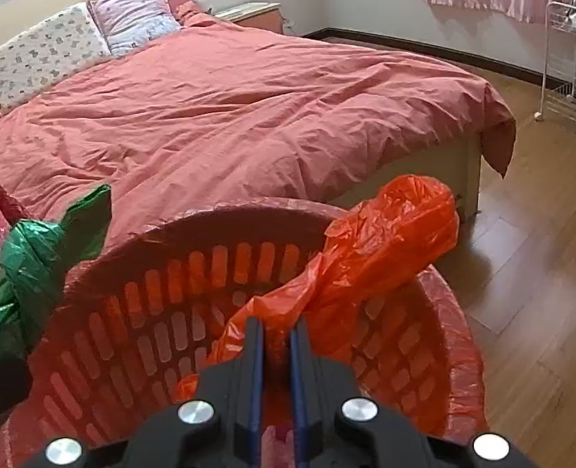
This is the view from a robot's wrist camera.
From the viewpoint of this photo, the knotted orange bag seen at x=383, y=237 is 5.0 inches away.
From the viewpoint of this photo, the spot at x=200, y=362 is 14.9 inches away.
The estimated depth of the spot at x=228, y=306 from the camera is 13.8 inches.
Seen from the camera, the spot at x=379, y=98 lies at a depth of 36.8 inches.
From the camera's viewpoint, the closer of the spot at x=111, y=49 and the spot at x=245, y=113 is the spot at x=245, y=113.
